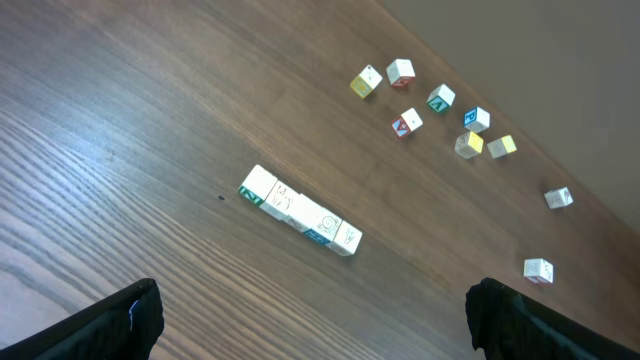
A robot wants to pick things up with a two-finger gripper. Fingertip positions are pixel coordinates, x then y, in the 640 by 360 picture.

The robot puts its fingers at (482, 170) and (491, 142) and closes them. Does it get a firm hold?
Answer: No

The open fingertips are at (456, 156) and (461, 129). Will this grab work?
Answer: Yes

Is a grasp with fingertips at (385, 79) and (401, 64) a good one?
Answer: Yes

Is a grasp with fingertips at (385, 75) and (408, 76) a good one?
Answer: Yes

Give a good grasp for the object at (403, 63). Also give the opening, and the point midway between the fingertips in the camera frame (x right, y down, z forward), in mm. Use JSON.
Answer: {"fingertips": [[394, 95], [398, 57]], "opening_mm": 78, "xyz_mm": [122, -171, 527]}

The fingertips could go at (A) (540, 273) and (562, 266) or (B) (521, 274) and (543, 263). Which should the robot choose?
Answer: B

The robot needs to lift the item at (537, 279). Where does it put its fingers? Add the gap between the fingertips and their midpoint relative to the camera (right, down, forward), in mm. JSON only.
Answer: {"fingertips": [[531, 292], [537, 251]], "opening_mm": 76, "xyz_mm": [354, 150, 534]}

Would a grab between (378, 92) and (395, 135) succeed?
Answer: No

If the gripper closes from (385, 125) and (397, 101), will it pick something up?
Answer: No

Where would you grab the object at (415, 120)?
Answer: [[394, 104], [413, 147]]

